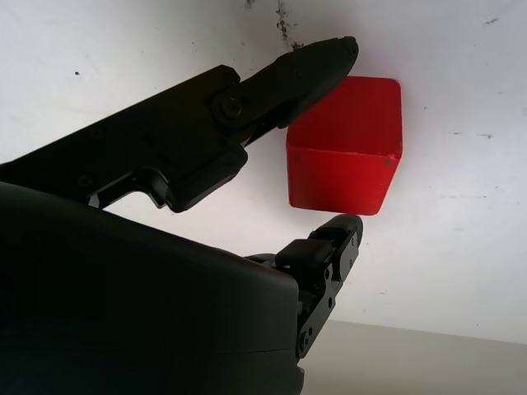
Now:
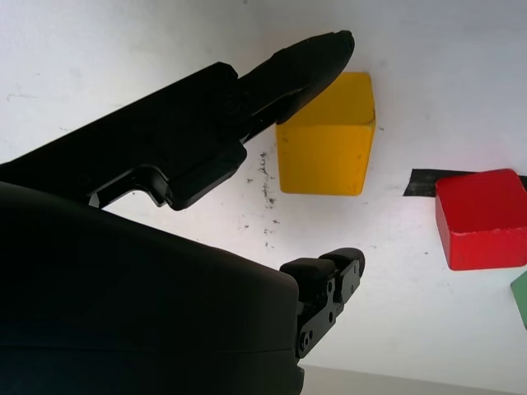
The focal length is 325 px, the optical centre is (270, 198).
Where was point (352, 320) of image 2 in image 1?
[424, 268]
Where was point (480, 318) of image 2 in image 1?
out of view
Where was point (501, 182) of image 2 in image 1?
out of view
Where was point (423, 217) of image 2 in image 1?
out of view
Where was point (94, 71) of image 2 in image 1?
out of view
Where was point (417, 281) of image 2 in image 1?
out of view
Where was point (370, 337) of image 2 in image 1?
[445, 290]
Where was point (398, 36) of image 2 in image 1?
out of view
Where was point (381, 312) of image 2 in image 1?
[469, 255]
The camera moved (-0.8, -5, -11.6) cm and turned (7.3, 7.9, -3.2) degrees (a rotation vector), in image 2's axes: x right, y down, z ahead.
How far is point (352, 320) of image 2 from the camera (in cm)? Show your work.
Match in image 1: (424, 268)
Lens distortion: small
Corrected for the turn = (424, 268) rotated by (-7.3, -7.9, 3.2) degrees = (372, 315)
Shift in x = 372 - 352 = 20 px
Pixels from centre = 372 - 270 = 102 px
Depth = (focal length × move right - pixels from centre × move ahead) / shift = (325 × (-0.8) - 102 × (-11.6)) / 20 = (-260 - (-1183.2)) / 20 = 923.2 / 20 = 46.2 cm
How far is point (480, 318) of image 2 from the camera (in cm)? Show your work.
Match in image 1: out of view, so can't triangulate
Depth by eye ≈ 40.1 cm
